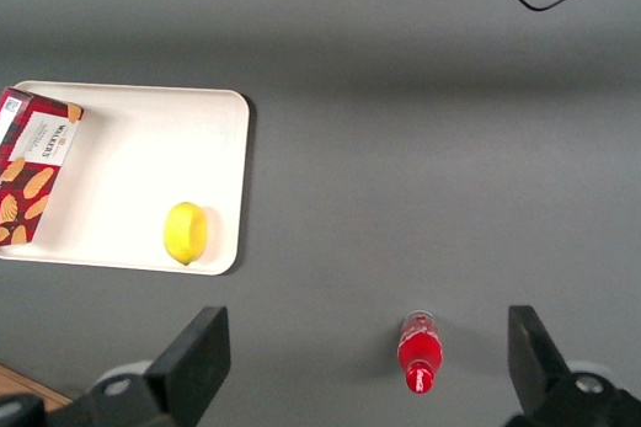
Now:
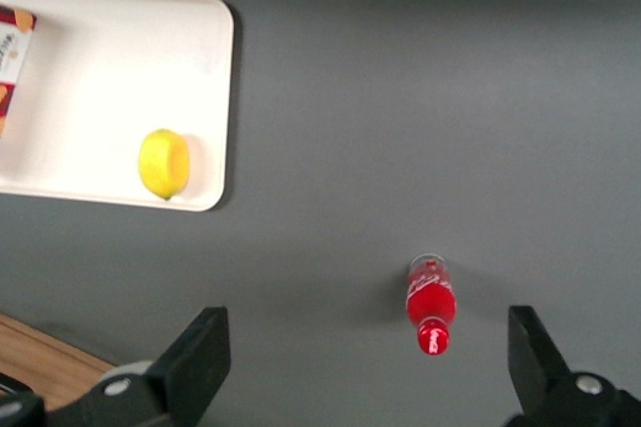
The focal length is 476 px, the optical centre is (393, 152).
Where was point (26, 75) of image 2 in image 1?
[70, 158]
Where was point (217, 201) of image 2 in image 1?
[230, 265]
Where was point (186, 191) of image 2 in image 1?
[203, 257]
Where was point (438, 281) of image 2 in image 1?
[426, 331]
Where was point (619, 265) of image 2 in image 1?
[592, 317]
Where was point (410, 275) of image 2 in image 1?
[402, 329]
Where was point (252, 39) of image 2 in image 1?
[264, 125]
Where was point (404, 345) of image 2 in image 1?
[396, 397]
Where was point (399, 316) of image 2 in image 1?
[392, 370]
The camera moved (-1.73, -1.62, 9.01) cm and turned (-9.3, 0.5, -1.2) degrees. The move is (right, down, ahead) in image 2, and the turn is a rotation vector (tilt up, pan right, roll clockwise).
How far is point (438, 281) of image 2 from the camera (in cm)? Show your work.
In image 1: (426, 331)
Lens distortion: small
Without the rotation = (426, 331) rotated by (9.3, -0.5, 1.2) degrees = (418, 248)
Shift in y = 248 - 281 = -33 px
Pixels from centre = 248 - 152 = 96 px
Depth = (focal length * move down - pixels from centre * move ahead) / shift = (476 * (-1.62) - 96 * 9.01) / (-33) = (-771.12 - 864.96) / (-33) = -1636.08 / (-33) = 49.6 cm
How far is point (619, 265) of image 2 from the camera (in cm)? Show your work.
In image 1: (592, 317)
Lens distortion: small
Without the rotation = (592, 317) rotated by (9.3, -0.5, 1.2) degrees = (576, 238)
Shift in x = 576 - 619 = -43 px
Pixels from centre = 576 - 393 = 183 px
Depth = (focal length * move right - pixels from centre * move ahead) / shift = (476 * (-1.73) - 183 * 9.01) / (-43) = (-823.48 - 1648.83) / (-43) = -2472.31 / (-43) = 57.5 cm
